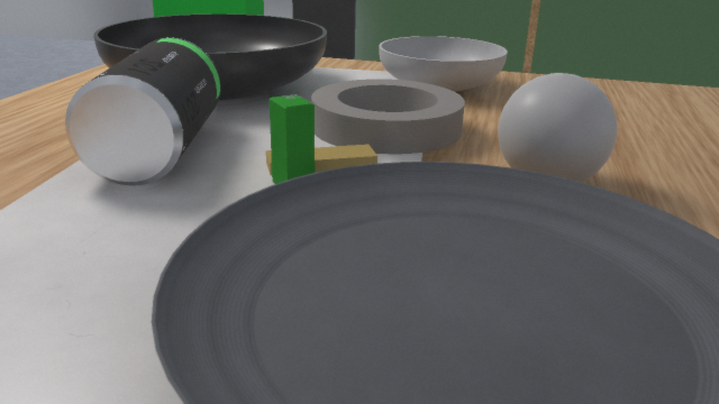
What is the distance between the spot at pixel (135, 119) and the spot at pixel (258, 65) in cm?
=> 15.8
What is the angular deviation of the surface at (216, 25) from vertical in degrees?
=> 10
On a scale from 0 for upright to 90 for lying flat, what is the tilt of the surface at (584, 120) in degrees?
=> 27
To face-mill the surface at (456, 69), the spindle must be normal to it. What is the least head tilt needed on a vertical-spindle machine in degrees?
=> 82
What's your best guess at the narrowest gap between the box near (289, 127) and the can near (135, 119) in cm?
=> 4.9
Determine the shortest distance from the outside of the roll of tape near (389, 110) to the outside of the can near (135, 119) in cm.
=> 6.7
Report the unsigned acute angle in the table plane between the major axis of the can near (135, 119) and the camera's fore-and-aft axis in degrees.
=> 1
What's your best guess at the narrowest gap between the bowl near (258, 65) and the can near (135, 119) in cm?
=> 1.4
